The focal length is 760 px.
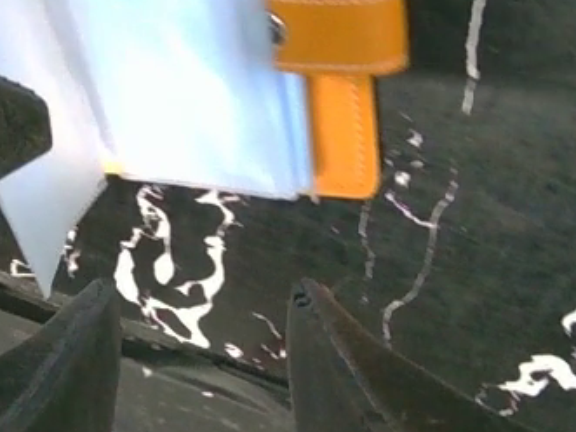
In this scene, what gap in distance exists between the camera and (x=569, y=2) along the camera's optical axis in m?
0.170

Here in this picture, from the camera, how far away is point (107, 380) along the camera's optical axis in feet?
0.397

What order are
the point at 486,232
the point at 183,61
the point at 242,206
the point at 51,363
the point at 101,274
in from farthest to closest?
1. the point at 101,274
2. the point at 242,206
3. the point at 486,232
4. the point at 183,61
5. the point at 51,363

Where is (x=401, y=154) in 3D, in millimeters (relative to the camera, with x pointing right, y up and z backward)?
(30, 17, -207)

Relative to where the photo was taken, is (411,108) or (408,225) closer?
(411,108)

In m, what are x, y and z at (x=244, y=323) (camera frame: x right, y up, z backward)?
(-0.016, -0.038, -0.271)

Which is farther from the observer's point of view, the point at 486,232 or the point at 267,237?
the point at 267,237

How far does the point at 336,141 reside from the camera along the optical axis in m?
0.195

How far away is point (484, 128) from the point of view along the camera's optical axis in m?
0.195

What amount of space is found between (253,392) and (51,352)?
21.1cm

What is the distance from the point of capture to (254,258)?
0.249 metres

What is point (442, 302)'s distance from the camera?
0.237 m

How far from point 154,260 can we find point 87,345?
161 mm

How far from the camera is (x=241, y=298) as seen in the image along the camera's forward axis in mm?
263

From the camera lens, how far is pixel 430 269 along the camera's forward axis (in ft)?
0.754

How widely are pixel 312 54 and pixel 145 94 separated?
5.3 centimetres

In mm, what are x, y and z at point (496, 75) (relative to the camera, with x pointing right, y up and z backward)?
(49, 34, -186)

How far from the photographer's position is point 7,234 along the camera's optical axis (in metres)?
0.281

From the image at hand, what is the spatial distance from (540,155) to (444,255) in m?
0.043

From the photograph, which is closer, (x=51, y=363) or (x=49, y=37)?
(x=51, y=363)

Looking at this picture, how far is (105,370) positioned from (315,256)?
0.424 feet

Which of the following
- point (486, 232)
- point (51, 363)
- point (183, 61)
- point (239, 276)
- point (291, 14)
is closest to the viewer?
point (51, 363)

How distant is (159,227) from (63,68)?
69mm
